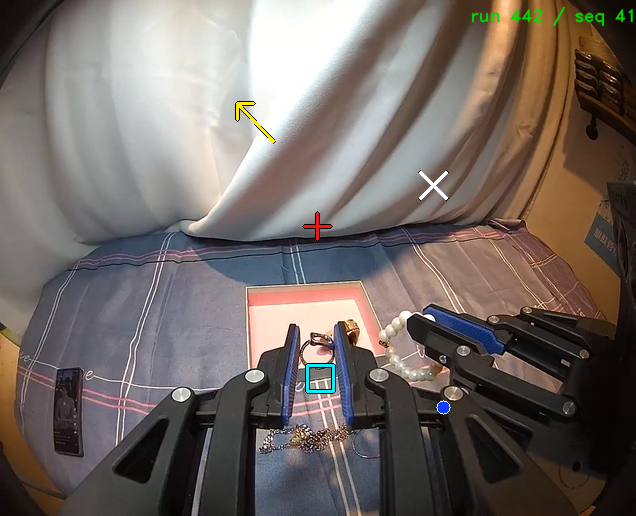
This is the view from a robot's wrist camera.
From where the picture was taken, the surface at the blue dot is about 6.2 cm away.
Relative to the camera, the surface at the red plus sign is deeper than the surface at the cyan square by 13.0 cm.
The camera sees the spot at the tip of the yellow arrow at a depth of 32.2 cm.
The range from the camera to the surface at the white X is 48.8 cm.
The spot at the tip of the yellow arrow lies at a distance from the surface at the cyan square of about 45.4 cm.
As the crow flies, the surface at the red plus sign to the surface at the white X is 28.5 cm.
